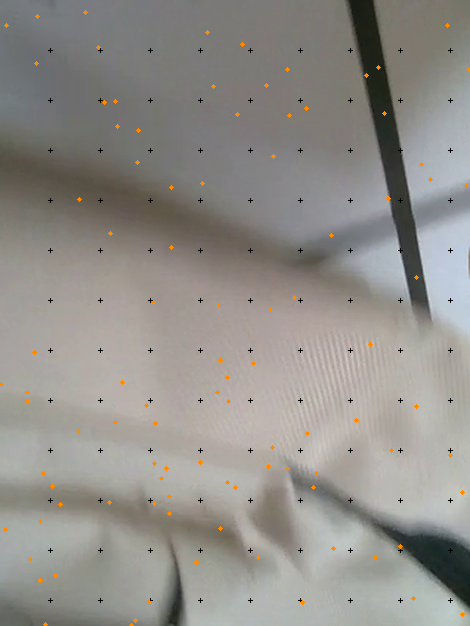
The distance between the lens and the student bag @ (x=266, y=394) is thirteen centimetres.
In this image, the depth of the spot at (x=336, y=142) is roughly ten centimetres.
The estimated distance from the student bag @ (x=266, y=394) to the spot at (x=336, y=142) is six centimetres.
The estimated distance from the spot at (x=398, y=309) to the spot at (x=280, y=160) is five centimetres.
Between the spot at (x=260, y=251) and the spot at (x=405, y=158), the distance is three centimetres.
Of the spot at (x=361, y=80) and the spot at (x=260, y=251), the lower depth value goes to the spot at (x=361, y=80).
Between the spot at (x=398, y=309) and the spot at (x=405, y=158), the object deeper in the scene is the spot at (x=398, y=309).
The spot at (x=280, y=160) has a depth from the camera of ten centimetres.
